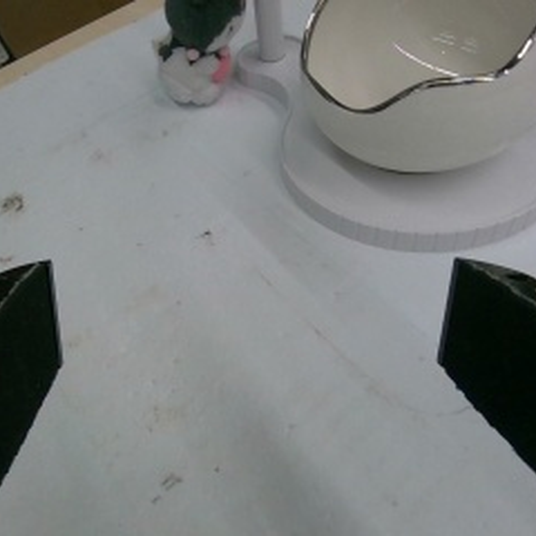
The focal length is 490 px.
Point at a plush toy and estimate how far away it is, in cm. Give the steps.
Pixel: (193, 52)
Edge pixels: (160, 40), (230, 56)
Size in the image = √((230 - 160)² + (56 - 40)²) = 72 px
Actual size ≈ 5.4 cm
Depth = focal length · actual size / size in the image = 490 · 5.4 / 72 = 36.8 cm
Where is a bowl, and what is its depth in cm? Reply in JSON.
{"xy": [420, 50], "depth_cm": 29.7}
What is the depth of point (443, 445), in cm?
20.1
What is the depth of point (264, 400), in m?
0.227
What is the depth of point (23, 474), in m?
0.228
